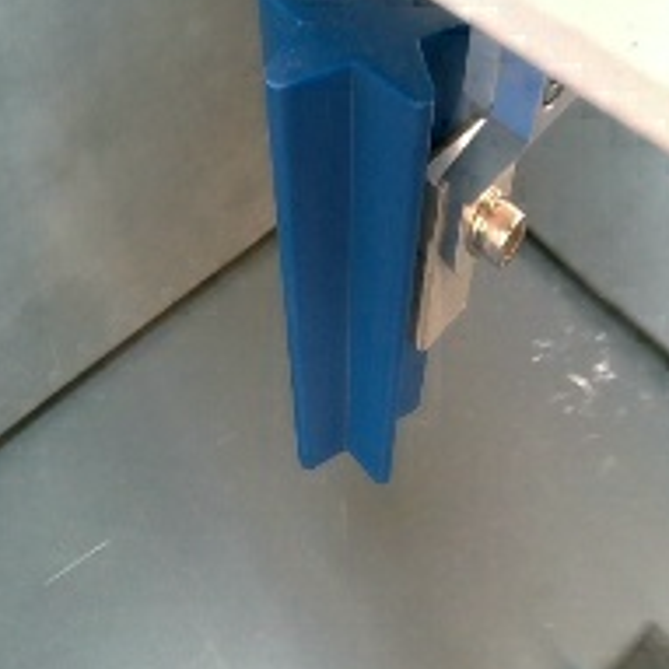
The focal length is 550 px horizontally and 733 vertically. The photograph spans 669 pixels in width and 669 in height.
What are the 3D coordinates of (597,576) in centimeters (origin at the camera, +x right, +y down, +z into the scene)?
(12.0, 8.3, 24.2)

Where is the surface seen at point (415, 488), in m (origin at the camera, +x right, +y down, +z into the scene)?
(0.039, 0.057, 0.264)

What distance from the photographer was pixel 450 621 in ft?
0.768

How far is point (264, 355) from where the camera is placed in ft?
0.994

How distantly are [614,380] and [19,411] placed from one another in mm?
311

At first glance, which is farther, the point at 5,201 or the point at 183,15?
the point at 183,15

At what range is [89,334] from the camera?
29.3 cm

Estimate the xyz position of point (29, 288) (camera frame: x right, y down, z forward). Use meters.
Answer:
(-0.153, -0.017, 0.278)

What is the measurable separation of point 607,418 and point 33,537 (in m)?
0.288

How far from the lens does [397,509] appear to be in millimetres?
259

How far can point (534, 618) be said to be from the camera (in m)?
0.234

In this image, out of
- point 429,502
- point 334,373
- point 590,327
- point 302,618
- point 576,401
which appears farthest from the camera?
point 590,327

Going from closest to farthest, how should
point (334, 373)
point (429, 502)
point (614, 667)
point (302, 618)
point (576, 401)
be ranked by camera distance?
point (334, 373) → point (614, 667) → point (302, 618) → point (429, 502) → point (576, 401)

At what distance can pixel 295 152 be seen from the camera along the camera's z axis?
0.339 ft

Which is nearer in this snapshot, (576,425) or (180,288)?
(576,425)

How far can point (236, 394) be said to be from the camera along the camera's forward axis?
292 millimetres

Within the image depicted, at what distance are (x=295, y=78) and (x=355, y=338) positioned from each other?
0.179 ft

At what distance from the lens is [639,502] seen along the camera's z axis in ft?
0.847

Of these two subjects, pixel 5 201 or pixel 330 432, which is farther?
pixel 5 201

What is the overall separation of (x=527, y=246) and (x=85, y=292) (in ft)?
0.838

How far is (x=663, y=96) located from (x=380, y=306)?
0.070 m

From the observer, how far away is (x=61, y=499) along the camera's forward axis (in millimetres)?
265

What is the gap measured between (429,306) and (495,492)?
0.501 feet
